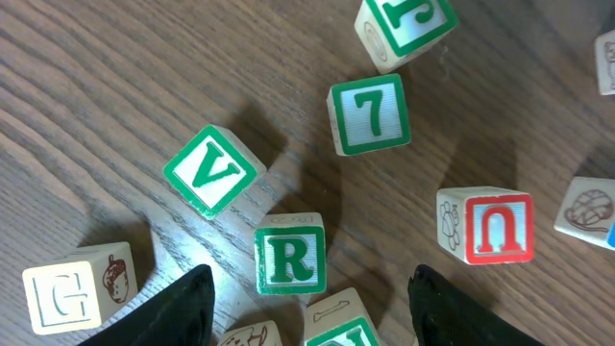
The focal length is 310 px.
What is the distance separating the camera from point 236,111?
0.160m

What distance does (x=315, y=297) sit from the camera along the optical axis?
0.166 m

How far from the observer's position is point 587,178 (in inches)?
6.09

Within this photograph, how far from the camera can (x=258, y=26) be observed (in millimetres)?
157

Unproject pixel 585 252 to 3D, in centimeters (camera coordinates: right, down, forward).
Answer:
(14.8, 4.2, 16.5)

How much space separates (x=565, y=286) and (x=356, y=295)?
0.378 feet

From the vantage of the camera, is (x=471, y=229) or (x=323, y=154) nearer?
(x=471, y=229)

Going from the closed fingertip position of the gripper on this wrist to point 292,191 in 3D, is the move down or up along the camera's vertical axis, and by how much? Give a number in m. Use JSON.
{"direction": "up", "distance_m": 0.024}

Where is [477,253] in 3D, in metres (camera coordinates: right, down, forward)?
(0.072, 0.035, 0.134)

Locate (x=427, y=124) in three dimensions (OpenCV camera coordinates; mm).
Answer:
(60, -25, 161)

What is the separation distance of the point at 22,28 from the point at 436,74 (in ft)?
0.694

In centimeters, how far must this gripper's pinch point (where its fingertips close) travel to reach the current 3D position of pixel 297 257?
3.9

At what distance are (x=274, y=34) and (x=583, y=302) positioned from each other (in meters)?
0.218

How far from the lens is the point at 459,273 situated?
0.544 ft

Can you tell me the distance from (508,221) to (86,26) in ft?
0.728

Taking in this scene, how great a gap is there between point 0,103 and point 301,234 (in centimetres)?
16.9

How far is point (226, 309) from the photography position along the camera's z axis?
16.6 centimetres

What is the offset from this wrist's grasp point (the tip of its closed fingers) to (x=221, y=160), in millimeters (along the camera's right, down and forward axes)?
(-36, -39, 36)

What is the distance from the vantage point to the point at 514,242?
13.4cm

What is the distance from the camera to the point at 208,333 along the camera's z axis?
90mm

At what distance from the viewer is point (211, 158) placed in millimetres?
131

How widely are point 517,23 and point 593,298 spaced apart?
0.498 ft

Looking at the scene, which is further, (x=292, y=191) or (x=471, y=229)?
(x=292, y=191)

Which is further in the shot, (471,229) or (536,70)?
(536,70)

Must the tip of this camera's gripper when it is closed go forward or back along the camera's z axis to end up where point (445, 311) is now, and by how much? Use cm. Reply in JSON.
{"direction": "back", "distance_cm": 2.3}
